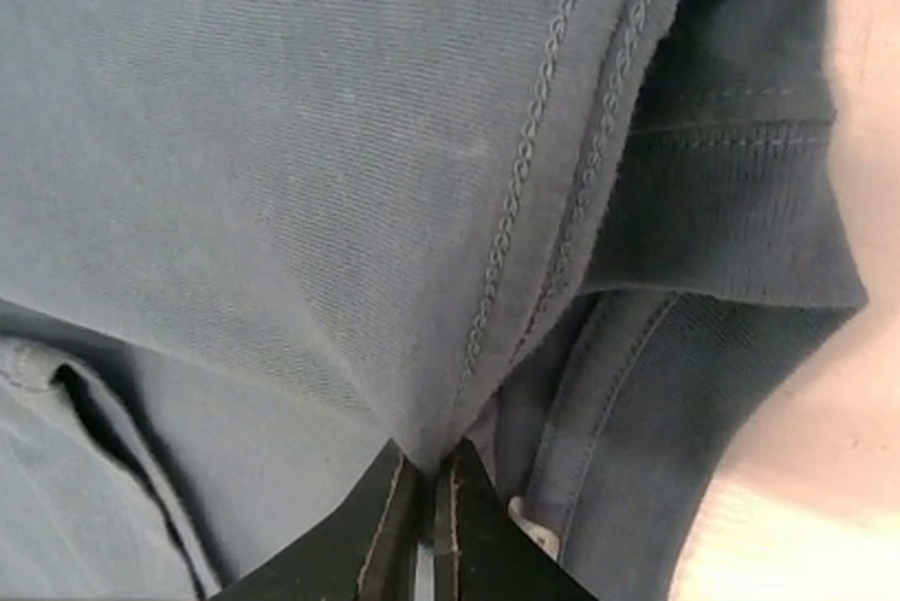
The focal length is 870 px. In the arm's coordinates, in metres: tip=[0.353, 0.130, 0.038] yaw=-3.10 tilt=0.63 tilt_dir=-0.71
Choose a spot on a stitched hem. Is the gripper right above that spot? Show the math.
Stitched hem: at (538, 238)
Spot straight below the gripper: (473, 417)
Error right in the picture ≈ 0.022 m
Error up in the picture ≈ 0.046 m
Picture right, in the arm's axes = (cos(yaw), sin(yaw)) = (cos(-3.10), sin(-3.10)) = (-0.999, -0.042)
Picture up, in the arm's axes = (-sin(yaw), cos(yaw)) = (0.042, -0.999)
Move = error right × picture right + error up × picture up = 0.022 × (-0.999, -0.042) + 0.046 × (0.042, -0.999) = (-0.020, -0.047) m
New position = tip + move = (0.353, 0.130) + (-0.020, -0.047) = (0.333, 0.083) m
Distance to move = √((-0.020)² + (-0.047)²) = 0.051 m
Lined up (within 0.02 m)? 0.051 ≥ 0.02, so no
